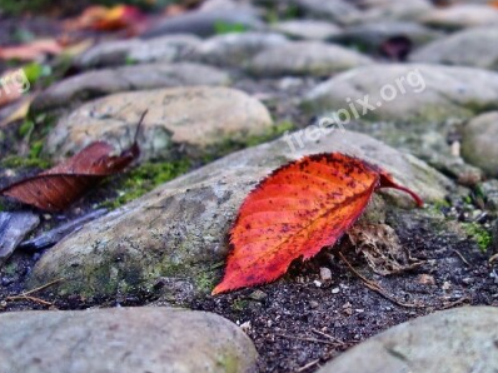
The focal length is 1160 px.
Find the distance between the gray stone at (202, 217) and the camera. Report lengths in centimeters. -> 42.5 centimeters
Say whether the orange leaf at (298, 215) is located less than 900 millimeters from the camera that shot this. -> yes
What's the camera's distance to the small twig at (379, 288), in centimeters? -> 41.0 centimeters
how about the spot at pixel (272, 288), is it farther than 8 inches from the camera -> yes
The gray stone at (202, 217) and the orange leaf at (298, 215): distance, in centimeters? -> 4.0 centimeters
